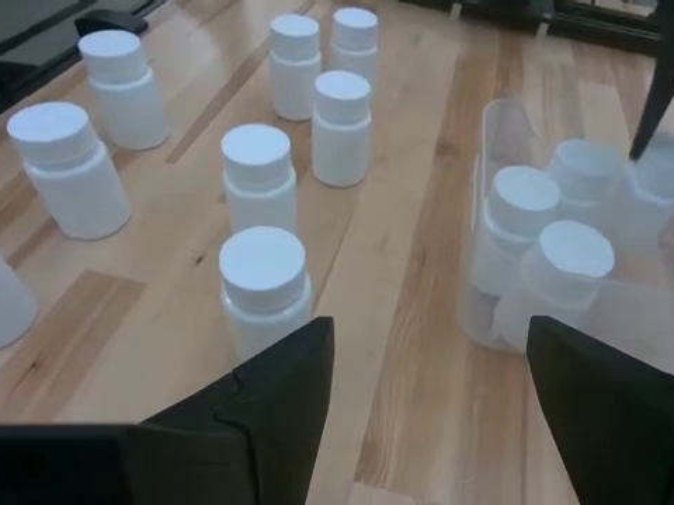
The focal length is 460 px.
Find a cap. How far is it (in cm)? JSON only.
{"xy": [111, 49], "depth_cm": 28.3}
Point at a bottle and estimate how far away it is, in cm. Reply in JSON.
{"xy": [68, 163], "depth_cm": 23.4}
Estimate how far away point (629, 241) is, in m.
0.292
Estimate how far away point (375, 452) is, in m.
0.213
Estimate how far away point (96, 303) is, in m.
0.246
